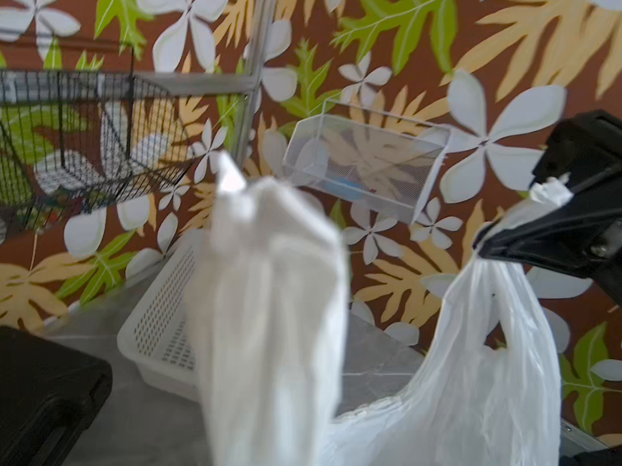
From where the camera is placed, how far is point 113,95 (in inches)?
17.85

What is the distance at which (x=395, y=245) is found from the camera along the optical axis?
0.788 meters

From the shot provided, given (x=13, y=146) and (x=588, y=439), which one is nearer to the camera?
(x=13, y=146)

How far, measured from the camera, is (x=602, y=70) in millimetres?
564

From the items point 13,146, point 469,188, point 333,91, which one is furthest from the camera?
point 333,91

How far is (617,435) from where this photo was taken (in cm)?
72.9

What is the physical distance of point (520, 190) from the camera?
65.4cm

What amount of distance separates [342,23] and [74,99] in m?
0.521

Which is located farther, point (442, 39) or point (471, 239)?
point (471, 239)

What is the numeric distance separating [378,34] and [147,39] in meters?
0.423

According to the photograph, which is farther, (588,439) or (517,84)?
(588,439)

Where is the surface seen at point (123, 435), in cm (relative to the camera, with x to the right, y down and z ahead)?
(-26.5, 26.8, 43.2)

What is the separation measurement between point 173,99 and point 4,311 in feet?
1.460

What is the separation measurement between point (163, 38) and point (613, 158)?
0.582 meters

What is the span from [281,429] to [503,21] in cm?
68.8

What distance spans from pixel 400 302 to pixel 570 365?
0.306 m

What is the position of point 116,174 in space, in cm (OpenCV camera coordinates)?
(-34.7, -9.8, 54.2)

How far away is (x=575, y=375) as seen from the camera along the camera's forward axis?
28.61 inches

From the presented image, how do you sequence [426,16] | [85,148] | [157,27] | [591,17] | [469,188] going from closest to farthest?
[85,148] → [157,27] → [591,17] → [426,16] → [469,188]

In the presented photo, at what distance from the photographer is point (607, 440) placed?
0.739 m

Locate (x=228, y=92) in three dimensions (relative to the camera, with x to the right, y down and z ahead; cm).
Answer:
(-19.1, -30.1, 74.0)

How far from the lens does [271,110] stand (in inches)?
31.92

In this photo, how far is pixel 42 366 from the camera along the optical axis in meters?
0.399
